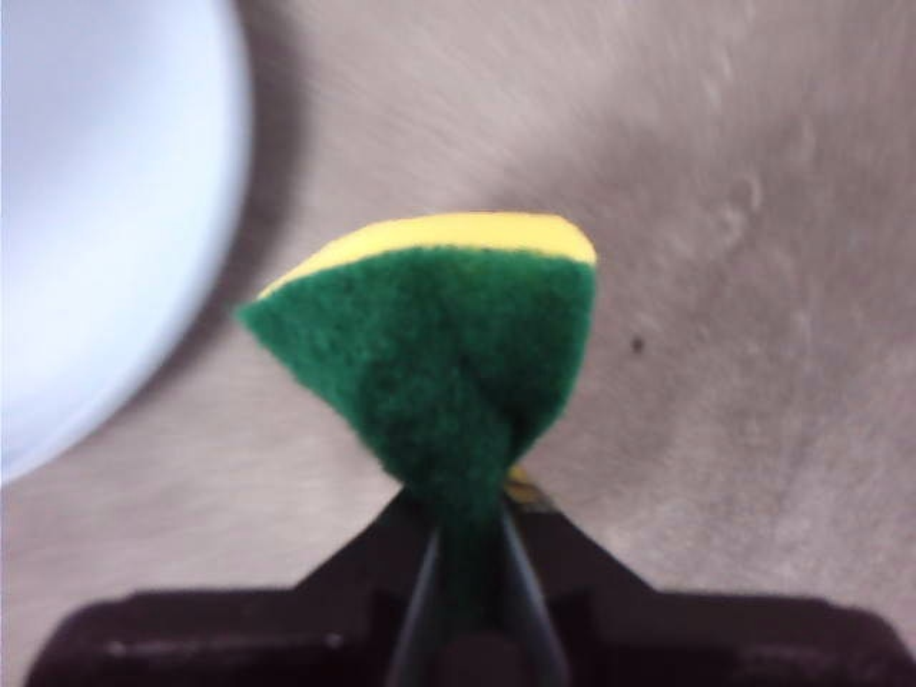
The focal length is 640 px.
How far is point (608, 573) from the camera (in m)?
0.09
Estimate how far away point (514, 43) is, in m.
0.20
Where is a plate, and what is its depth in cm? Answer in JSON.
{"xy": [129, 96], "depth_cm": 18.6}
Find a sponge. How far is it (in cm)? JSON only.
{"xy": [437, 328], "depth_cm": 10.3}
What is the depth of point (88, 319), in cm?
18.4
